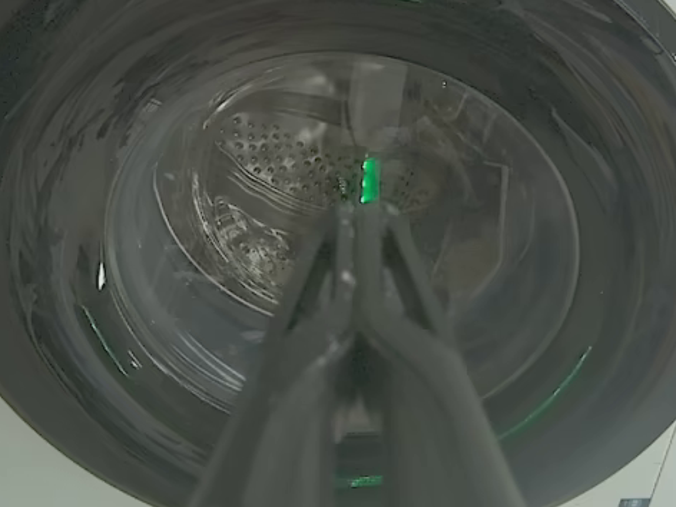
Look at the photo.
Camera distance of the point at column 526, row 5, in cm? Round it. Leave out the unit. 34
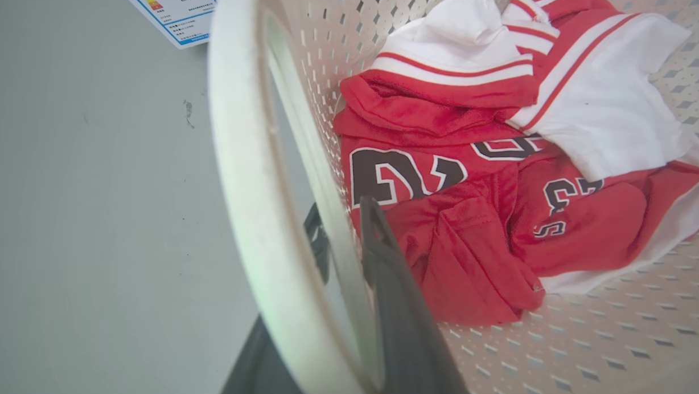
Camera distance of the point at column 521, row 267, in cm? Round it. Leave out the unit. 21
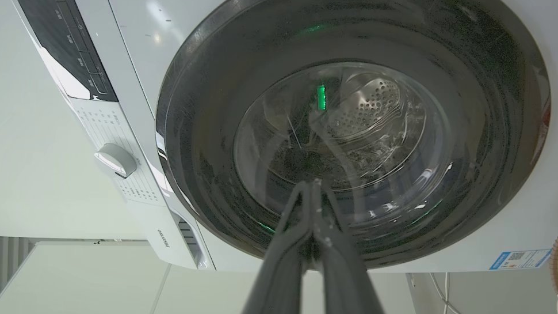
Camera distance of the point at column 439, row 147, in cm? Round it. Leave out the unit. 38
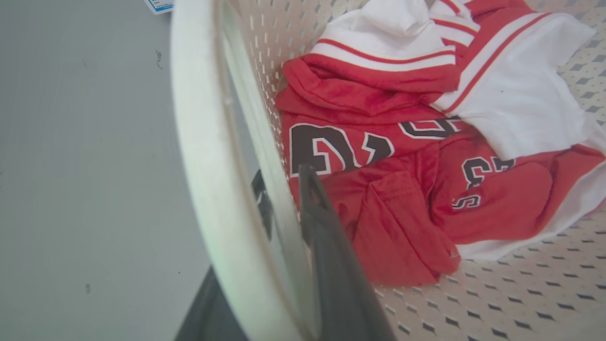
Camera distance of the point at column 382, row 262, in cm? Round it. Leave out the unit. 22
